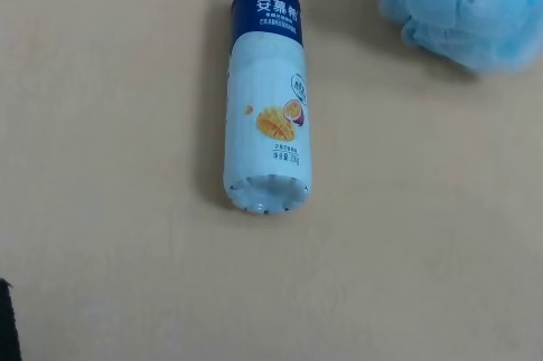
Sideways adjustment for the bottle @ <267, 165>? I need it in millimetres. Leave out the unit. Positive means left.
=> 6
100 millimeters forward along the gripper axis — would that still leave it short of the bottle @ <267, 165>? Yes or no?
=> yes
